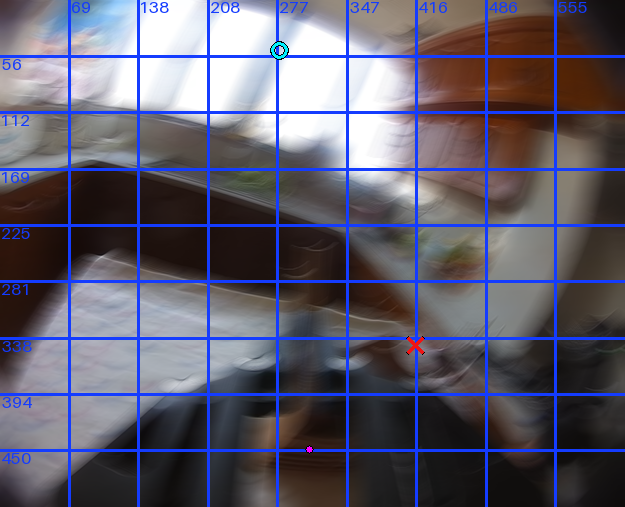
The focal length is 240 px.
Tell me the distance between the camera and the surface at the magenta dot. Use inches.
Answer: 6.0
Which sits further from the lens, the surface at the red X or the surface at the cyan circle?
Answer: surface at the cyan circle
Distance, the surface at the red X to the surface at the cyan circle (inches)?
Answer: 78.6
